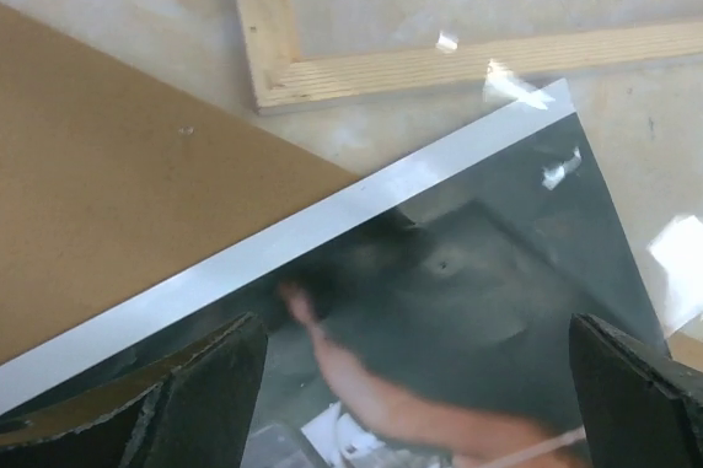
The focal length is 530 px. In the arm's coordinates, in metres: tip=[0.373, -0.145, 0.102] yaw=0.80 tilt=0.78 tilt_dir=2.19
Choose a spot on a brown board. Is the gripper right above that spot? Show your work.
Brown board: pixel (76, 179)
Where the gripper would land: (383, 283)
Offset right in the picture ≈ -0.118 m
Offset up in the picture ≈ 0.044 m
Picture right, in the arm's axes = (cos(yaw), sin(yaw)) = (cos(0.80), sin(0.80)) = (0.697, 0.717)
Picture up, in the arm's axes = (-sin(yaw), cos(yaw)) = (-0.717, 0.697)
Move = offset right · picture right + offset up · picture up = -0.118 · (0.697, 0.717) + 0.044 · (-0.717, 0.697) = (-0.114, -0.054) m
Goal = tip + move = (0.373, -0.145) + (-0.114, -0.054) = (0.259, -0.199) m
Distance to move = √((-0.114)² + (-0.054)²) = 0.126 m
Lined up (within 0.02 m)? 0.126 ≥ 0.02, so no
